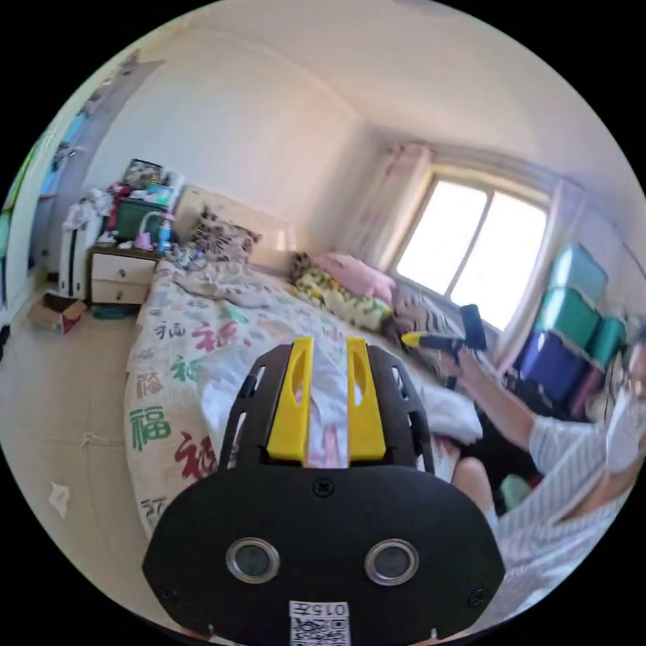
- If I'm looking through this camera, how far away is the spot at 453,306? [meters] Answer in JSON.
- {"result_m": 1.598}
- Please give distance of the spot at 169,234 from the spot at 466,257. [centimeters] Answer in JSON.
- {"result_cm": 260.8}
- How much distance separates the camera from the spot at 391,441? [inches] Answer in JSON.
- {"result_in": 2.4}
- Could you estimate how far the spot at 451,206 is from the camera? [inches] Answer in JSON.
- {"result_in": 68.0}
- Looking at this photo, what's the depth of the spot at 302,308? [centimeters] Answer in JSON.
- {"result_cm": 136.3}
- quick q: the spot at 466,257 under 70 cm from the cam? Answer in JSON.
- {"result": false}
